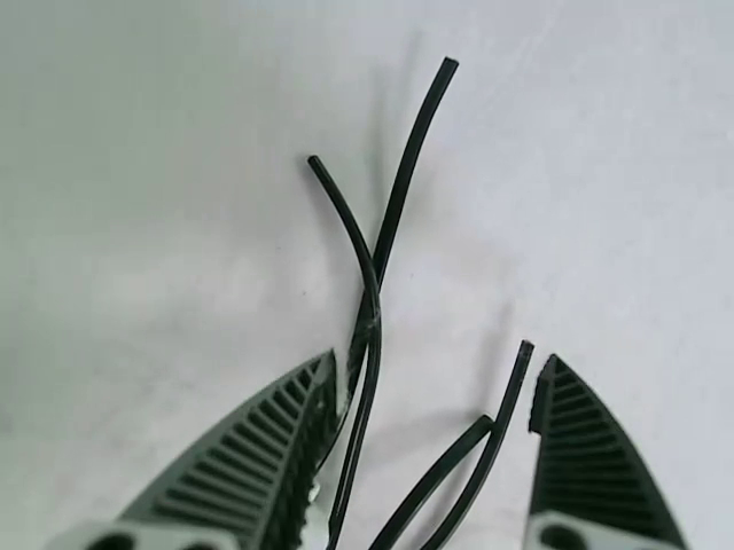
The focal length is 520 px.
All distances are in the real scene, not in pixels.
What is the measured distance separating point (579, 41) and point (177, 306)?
0.523 feet

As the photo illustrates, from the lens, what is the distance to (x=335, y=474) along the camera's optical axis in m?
0.17

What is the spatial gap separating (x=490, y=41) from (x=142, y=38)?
0.11 m

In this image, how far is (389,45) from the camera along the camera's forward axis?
0.17 metres

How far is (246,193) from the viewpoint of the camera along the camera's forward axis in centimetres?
16.2

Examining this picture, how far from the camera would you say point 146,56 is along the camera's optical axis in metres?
0.15

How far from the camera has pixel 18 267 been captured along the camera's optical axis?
0.15 meters

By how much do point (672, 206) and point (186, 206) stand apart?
0.549 feet

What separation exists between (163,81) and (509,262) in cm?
12.4

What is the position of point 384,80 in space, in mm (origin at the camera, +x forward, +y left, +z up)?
(167, -6, 62)

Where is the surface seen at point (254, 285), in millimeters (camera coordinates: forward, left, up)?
(163, 35, -4)

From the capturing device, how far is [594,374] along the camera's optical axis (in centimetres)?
18.5

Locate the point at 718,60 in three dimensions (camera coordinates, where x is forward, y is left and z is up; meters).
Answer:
(0.186, -0.128, 0.077)

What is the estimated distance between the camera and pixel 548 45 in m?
0.17

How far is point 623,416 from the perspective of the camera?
0.19 m

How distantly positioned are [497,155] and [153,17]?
11.5 cm

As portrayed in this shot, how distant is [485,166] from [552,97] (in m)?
0.03

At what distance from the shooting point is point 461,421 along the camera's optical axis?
0.580ft
